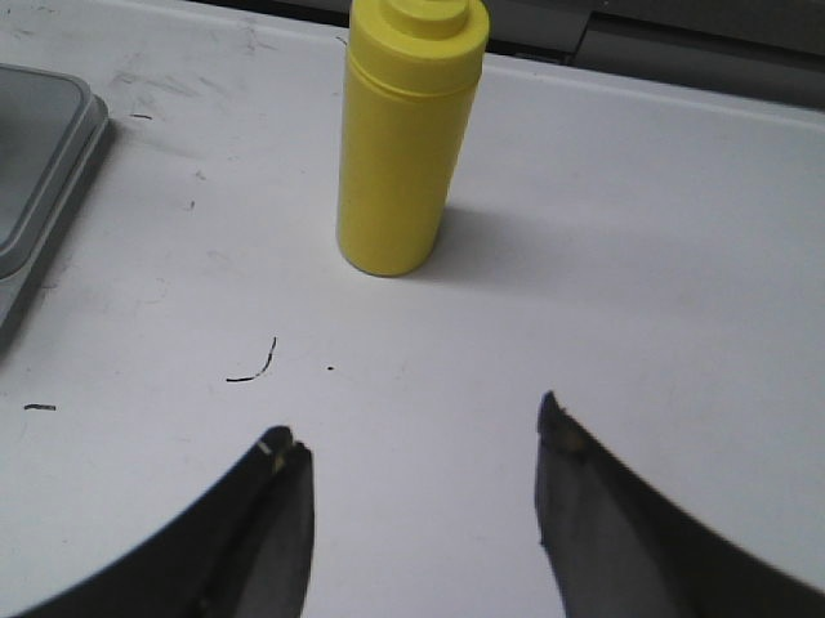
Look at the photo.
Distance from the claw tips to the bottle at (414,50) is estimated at 19.3 cm.
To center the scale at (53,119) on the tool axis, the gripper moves 21.3 cm to the left and 3.5 cm up.
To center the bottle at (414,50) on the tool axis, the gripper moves 0.2 cm to the left and 7.3 cm up.
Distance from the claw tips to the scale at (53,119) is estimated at 36.0 cm.
